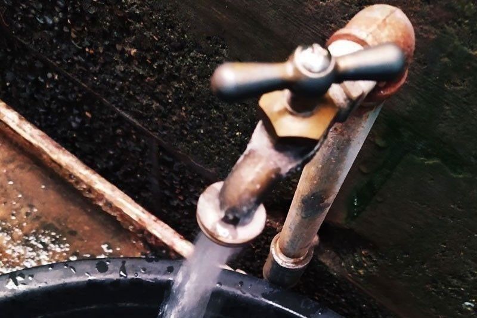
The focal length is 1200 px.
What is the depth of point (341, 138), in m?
0.463
